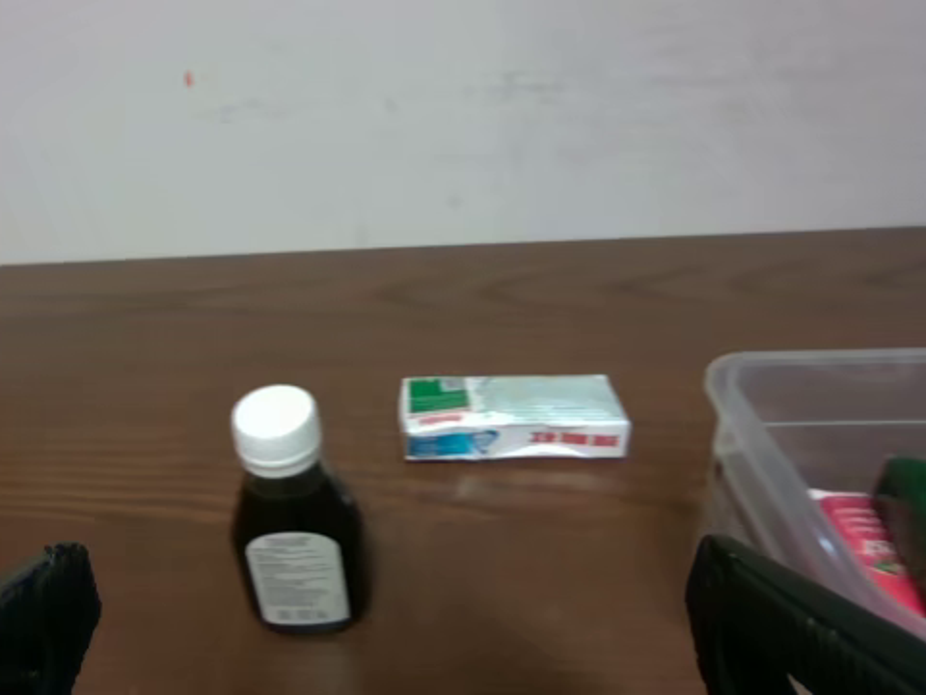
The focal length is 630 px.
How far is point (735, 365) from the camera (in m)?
0.246
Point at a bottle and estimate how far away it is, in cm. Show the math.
Location: (298, 529)
Endpoints: (236, 513), (353, 504)
Apparent span = sqrt((353 - 236)**2 + (513 - 504)**2) = 117 px
Real span ~ 4.5 cm
Depth = focal length * real span / apparent span = 630 * 4.5 / 117 = 24.2 cm
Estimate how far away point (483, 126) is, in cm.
53.7
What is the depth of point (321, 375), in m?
0.431
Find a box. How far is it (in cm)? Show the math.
Location: (473, 417)
Endpoints: (400, 418), (624, 416)
Apparent span = sqrt((624 - 400)**2 + (418 - 416)**2) = 224 px
Real span ~ 12.0 cm
Depth = focal length * real span / apparent span = 630 * 12.0 / 224 = 33.8 cm
